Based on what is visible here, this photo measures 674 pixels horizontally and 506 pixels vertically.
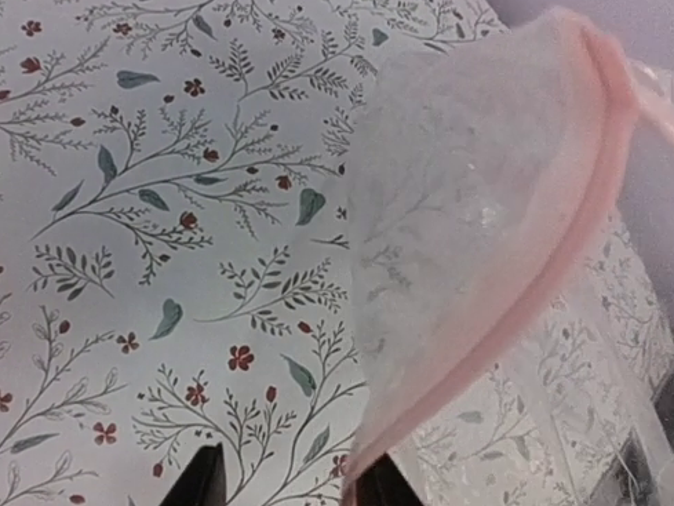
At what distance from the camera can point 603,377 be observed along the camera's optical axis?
436 mm

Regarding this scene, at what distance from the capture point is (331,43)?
0.412 m

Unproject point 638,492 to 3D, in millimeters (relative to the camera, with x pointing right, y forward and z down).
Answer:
(343, 411, 270)

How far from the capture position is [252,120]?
0.341m

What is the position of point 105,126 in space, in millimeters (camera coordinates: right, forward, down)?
(-157, 284, -86)

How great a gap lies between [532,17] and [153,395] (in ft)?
2.309

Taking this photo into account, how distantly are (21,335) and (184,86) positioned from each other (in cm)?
21.2

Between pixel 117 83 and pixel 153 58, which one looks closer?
pixel 117 83

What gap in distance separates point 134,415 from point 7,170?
17.3 cm

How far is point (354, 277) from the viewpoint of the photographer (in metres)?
0.335

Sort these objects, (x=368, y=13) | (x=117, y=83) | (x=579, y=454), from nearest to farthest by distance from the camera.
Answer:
(x=117, y=83)
(x=579, y=454)
(x=368, y=13)

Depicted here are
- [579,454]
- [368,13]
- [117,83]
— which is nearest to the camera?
[117,83]

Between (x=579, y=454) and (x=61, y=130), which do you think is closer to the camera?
(x=61, y=130)

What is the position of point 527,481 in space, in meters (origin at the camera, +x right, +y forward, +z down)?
(0.164, 0.348, 0.194)

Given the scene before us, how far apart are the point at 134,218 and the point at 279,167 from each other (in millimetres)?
113

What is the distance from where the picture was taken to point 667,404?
48.4cm

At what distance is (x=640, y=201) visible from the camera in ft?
1.908

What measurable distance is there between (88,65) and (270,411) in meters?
0.274

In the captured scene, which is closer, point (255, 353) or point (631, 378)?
point (255, 353)

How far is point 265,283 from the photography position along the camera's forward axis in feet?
0.991

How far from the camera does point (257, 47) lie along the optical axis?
0.369 metres

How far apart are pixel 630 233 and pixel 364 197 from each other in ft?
1.564

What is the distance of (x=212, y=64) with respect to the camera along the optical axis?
1.124ft
